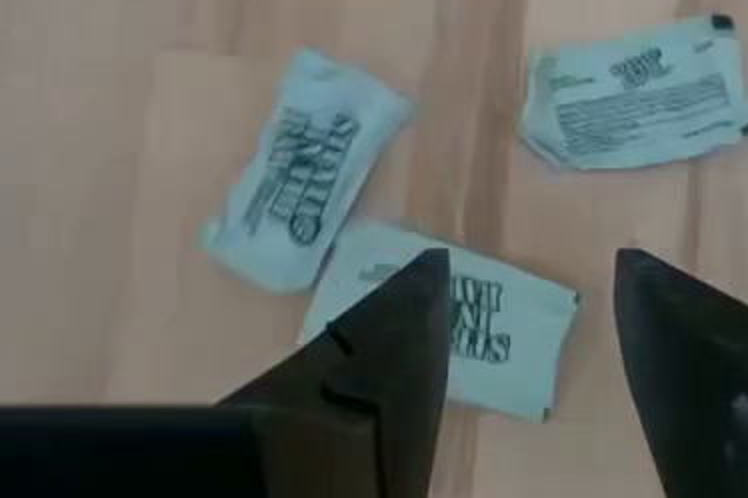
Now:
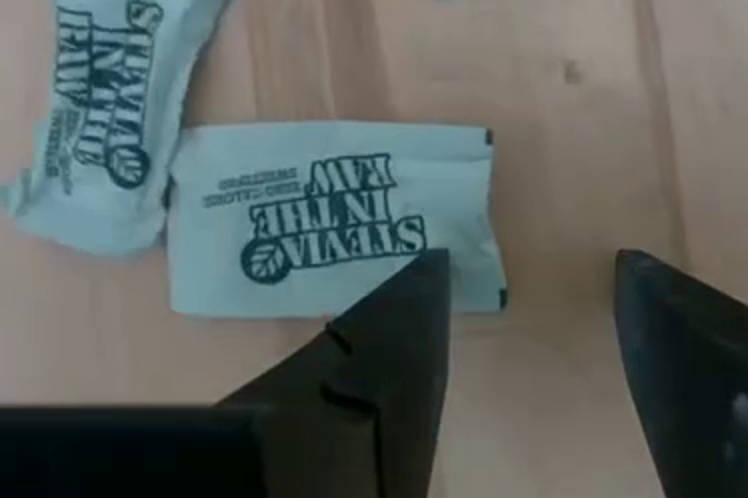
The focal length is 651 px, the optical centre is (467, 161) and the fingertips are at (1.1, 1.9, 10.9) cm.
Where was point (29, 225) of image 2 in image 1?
[217, 252]
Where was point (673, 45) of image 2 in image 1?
[706, 248]
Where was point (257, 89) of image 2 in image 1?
[408, 201]
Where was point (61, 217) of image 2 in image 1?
[243, 253]
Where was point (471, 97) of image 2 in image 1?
[561, 250]
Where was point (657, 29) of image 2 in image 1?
[698, 236]
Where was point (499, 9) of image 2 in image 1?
[594, 193]
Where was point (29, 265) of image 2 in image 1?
[207, 286]
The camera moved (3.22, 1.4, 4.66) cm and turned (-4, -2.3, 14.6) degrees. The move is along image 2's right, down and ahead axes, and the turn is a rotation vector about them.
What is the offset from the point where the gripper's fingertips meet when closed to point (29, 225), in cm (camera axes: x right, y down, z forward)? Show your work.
In image 1: (217, 252)
Lens distortion: small
Corrected for the turn = (217, 252) rotated by (4, 2.3, -14.6) degrees = (273, 261)
Disparity in x = 273 - 29 = 244 px
Pixels from centre = 273 - 467 = -194 px
Depth = (focal length * move right - pixels from centre * move ahead) / disparity = (651 * 3.22 - (-194) * 4.66) / 244 = (2096.22 - (-904.04)) / 244 = 3000.26 / 244 = 12.3 cm
Right of the camera = (x - centre x) * depth / focal length = (29 - 467) * 12.3 / 651 = -8.3 cm
Down from the camera = (y - centre y) * depth / focal length = (225 - 161) * 12.3 / 651 = 1.2 cm
From the fingertips = (right, down, depth) - fingertips = (-8.3, 1.2, 12.3) - (1.1, 1.9, 10.9) = (-9.4, -0.7, 1.4) cm
Would the fingertips close on that exact spot? no
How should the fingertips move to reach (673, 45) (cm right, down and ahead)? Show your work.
In image 1: (706, 248)
Lens distortion: small
Corrected for the turn = (706, 248) rotated by (4, 2.3, -14.6) degrees = (744, 137)
Disparity in y = 137 - 45 = 92 px
Pixels from centre = 137 - 161 = -24 px
Depth = (focal length * move down - pixels from centre * move ahead) / disparity = (651 * 1.4 - (-24) * 4.66) / 92 = (911.4 - (-111.84)) / 92 = 1023.24 / 92 = 11.1 cm
Right of the camera = (x - centre x) * depth / focal length = (673 - 467) * 11.1 / 651 = 3.5 cm
Down from the camera = (y - centre y) * depth / focal length = (45 - 161) * 11.1 / 651 = -2.0 cm
From the fingertips = (right, down, depth) - fingertips = (3.5, -2.0, 11.1) - (1.1, 1.9, 10.9) = (2.4, -3.9, 0.2) cm
Would the fingertips close on that exact spot? no
